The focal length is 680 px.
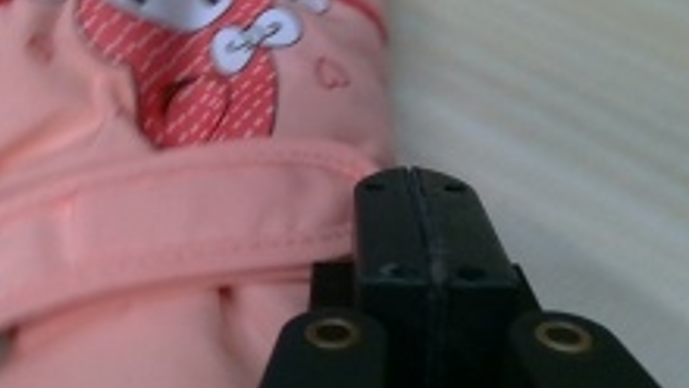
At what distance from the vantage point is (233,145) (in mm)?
111

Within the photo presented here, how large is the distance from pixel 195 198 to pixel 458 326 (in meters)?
0.05

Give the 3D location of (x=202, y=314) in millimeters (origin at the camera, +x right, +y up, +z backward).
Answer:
(-20, -17, -96)

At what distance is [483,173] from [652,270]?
0.04m

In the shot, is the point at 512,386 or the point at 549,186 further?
the point at 549,186

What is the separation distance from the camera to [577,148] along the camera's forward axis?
0.16 meters

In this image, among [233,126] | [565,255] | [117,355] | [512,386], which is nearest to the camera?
[512,386]

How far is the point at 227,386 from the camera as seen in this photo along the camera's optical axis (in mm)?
93

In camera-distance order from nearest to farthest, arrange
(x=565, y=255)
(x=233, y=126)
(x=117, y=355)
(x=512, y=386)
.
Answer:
(x=512, y=386) → (x=117, y=355) → (x=233, y=126) → (x=565, y=255)

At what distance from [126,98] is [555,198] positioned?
9.3 centimetres

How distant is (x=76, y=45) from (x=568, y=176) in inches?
4.18

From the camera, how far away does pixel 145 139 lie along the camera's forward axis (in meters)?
0.11

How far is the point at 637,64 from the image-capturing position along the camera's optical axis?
0.16 meters

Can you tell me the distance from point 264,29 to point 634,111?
0.290 ft

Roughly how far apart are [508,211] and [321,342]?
89 mm

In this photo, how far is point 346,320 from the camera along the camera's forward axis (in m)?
0.07

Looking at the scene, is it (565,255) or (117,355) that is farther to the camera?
(565,255)

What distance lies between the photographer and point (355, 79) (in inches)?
5.36

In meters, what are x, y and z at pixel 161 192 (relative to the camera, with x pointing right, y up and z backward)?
(-0.028, 0.000, -0.103)

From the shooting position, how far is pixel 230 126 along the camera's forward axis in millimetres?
117

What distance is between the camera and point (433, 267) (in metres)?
0.08

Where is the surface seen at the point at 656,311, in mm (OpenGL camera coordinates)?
(65, -25, -143)

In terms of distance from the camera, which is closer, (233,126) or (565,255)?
(233,126)
